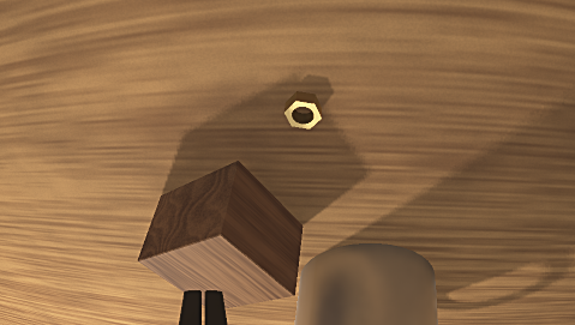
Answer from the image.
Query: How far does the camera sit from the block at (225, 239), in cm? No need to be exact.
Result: 17 cm
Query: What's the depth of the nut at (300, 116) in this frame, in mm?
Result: 172 mm
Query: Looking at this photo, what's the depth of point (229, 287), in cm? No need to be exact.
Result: 20 cm
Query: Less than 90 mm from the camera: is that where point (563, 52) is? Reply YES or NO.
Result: NO
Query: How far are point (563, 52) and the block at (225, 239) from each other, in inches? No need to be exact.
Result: 6 in
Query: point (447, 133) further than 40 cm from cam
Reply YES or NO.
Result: NO
